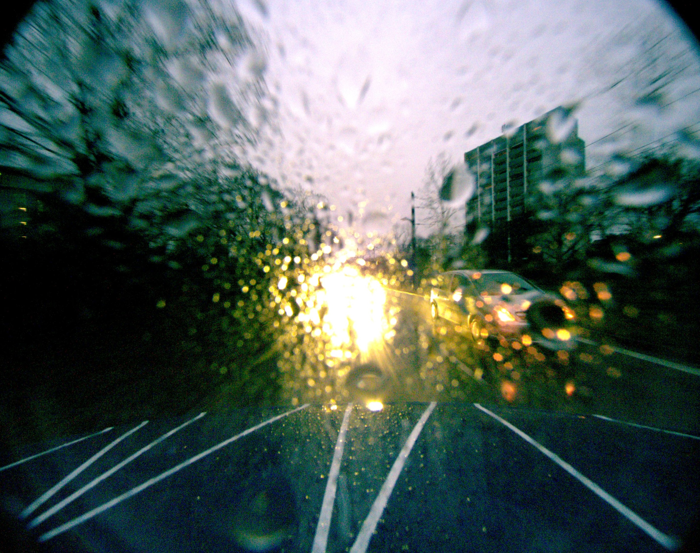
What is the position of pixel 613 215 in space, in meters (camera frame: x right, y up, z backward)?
(24.33, 5.94, -22.85)

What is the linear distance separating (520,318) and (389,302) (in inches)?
392

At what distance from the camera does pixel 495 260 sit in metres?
49.9

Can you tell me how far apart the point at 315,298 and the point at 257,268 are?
6.69m

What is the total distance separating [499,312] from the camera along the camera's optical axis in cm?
535

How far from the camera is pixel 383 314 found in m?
10.5

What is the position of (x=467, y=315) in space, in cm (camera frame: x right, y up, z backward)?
(265, -84, -564)

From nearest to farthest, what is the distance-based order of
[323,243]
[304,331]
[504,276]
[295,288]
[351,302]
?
[304,331], [351,302], [295,288], [323,243], [504,276]

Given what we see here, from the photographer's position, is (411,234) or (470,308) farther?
(411,234)

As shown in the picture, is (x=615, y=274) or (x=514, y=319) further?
(x=615, y=274)

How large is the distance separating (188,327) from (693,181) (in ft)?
96.3

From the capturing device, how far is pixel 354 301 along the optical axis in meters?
14.5

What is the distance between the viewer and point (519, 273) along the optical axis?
1450 inches

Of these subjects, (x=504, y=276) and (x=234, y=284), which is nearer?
(x=234, y=284)

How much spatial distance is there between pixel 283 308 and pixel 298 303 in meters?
1.67

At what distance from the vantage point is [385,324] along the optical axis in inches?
334

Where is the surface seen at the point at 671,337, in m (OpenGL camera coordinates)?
(6.82, -1.25, -5.24)

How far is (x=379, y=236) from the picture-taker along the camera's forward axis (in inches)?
1389

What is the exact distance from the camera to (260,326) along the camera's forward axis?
24.6ft

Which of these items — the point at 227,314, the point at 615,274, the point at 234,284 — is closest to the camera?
the point at 227,314

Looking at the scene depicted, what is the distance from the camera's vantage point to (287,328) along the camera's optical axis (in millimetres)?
7617

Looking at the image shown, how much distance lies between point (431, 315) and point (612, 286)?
83.9ft

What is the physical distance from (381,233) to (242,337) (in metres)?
30.2
